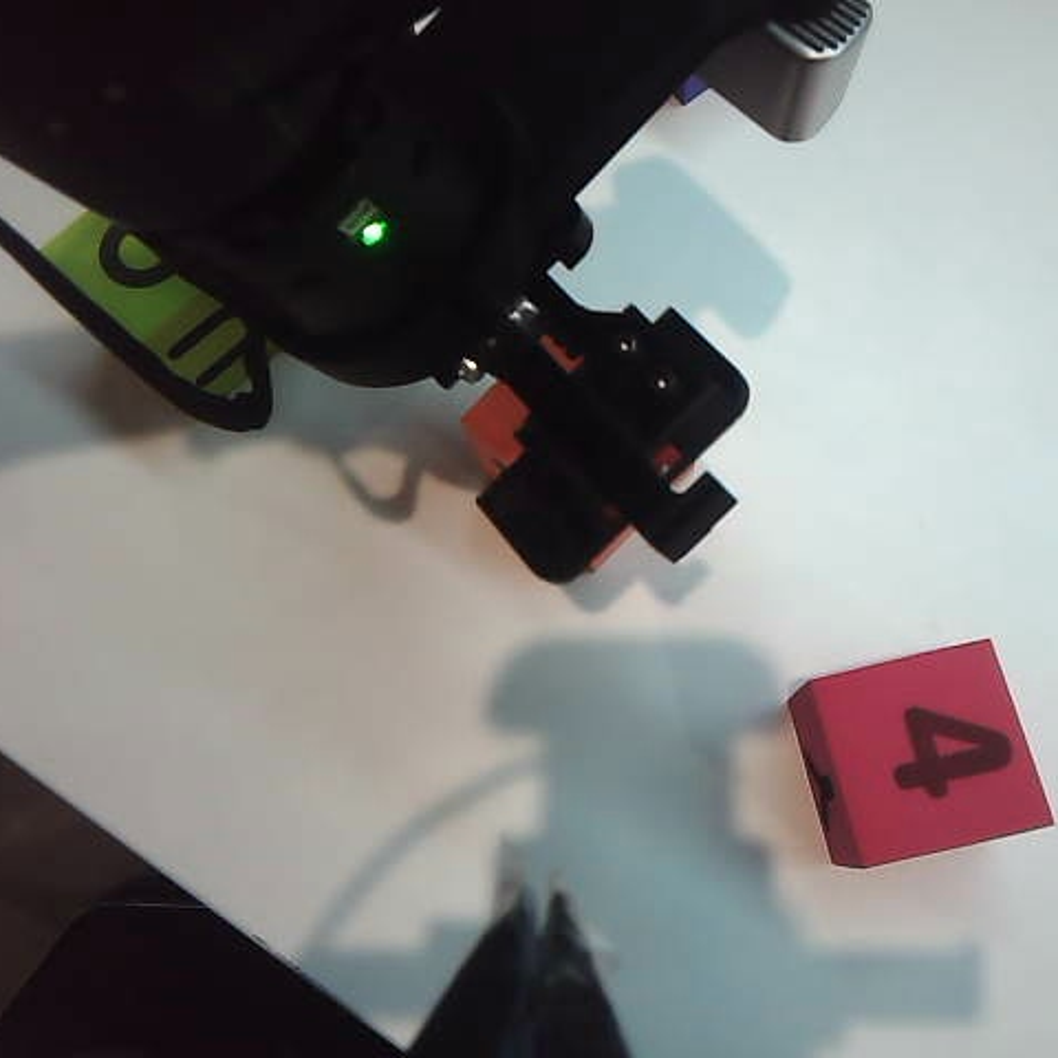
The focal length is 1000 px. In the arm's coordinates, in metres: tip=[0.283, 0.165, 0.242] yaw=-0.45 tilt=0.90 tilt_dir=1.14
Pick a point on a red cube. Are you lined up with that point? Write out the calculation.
Red cube: at (915, 750)
Spot straight below the gripper: (620, 896)
Error right in the picture ~ 0.078 m
Error up in the picture ~ 0.038 m
Picture right, in the arm's axes = (cos(yaw), sin(yaw)) = (cos(-0.45), sin(-0.45)) = (0.900, -0.435)
Picture up, in the arm's axes = (-sin(yaw), cos(yaw)) = (0.435, 0.900)
Move = error right * picture right + error up * picture up = 0.078 * (0.900, -0.435) + 0.038 * (0.435, 0.900) = (0.087, 0.000) m
Goal = tip + move = (0.283, 0.165) + (0.087, 0.000) = (0.370, 0.165) m
Distance to move = sqrt(0.087**2 + 0.000**2) = 0.087 m
Lined up (within 0.02 m)? 0.087 >= 0.02, so no
